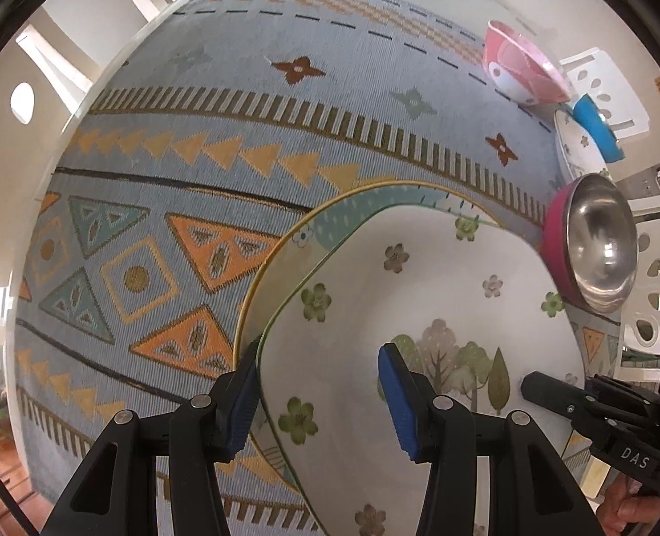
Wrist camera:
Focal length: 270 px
(1) Is the surface at [238, 417] more in the foreground than the surface at [214, 258]? Return a boolean.
Solution: true
(2) Guess how far the surface at [249, 332] is from the lens. Measure in centimetres. Just the number.
Solution: 11.4
(3) Who is nearer to the camera, the surface at [261, 81] or the surface at [248, 336]?
Solution: surface at [248, 336]
(4) How far apart are the surface at [261, 81] and the surface at [238, 417] in real space, point to point (centimetres)? Just the number.
Solution: 20.9
